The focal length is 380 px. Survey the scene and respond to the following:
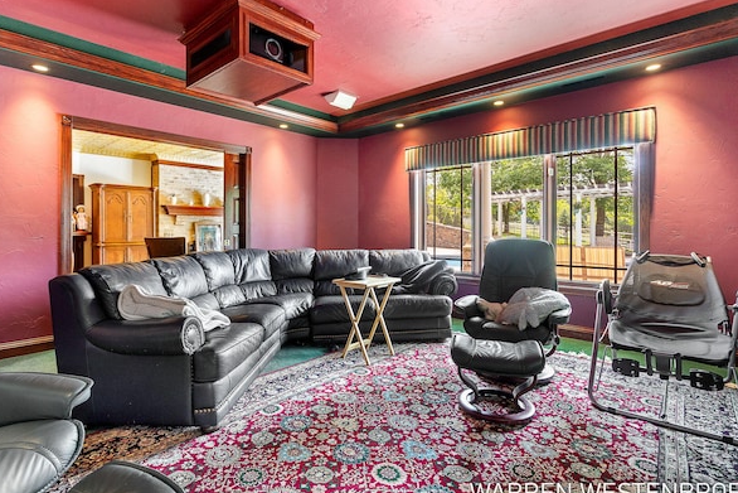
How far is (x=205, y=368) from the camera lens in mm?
2207

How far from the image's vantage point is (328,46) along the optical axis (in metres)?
3.35

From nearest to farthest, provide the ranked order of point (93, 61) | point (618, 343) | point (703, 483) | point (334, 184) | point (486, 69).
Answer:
point (703, 483), point (618, 343), point (93, 61), point (486, 69), point (334, 184)

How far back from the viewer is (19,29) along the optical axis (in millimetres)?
2955

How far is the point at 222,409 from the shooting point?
227 centimetres

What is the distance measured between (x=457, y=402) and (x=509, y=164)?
3137 millimetres

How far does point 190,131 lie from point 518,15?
3689 mm

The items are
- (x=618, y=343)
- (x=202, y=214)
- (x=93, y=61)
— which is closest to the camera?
(x=618, y=343)

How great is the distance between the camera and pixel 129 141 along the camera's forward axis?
6.87 meters

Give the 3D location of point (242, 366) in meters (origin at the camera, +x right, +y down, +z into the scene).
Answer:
(-0.85, 0.80, 2.53)

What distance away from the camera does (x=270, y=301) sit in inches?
145

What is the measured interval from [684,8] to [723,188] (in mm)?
1503

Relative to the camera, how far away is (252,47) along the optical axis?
2681 mm

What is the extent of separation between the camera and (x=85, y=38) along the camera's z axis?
10.6 ft

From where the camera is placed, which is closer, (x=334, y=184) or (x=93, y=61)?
(x=93, y=61)

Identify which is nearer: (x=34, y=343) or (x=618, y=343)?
(x=618, y=343)

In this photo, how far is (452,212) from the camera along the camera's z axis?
17.0 feet

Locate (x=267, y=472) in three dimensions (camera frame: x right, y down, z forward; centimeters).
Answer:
(-49, 108, 182)

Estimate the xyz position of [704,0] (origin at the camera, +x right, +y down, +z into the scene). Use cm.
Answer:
(241, -177, 271)

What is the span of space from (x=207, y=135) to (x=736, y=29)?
5.06m

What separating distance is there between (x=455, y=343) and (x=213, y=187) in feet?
25.6

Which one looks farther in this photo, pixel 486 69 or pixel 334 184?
pixel 334 184

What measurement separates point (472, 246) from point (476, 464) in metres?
3.35
